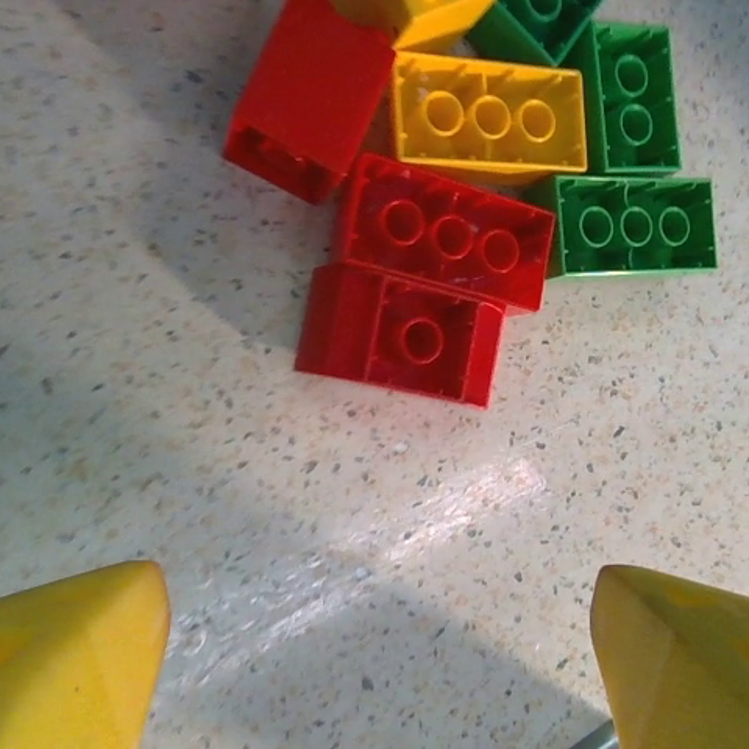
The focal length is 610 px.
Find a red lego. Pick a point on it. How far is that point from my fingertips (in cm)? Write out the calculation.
Where the fingertips would meet: at (377, 596), depth ≈ 9.3 cm
Red lego: at (319, 78), depth ≈ 15.4 cm
Forward = object depth - fingertip depth = 15.4 - 9.3 = 6.1 cm
Right of the fingertips ≈ -1.4 cm
Down from the fingertips ≈ -11.0 cm
Distance = √(forward² + right² + down²) = √(6.1² + (-1.4)² + (-11.0)²) = 12.7 cm
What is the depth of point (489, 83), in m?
0.186
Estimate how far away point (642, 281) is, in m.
0.226
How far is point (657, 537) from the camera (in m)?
0.229
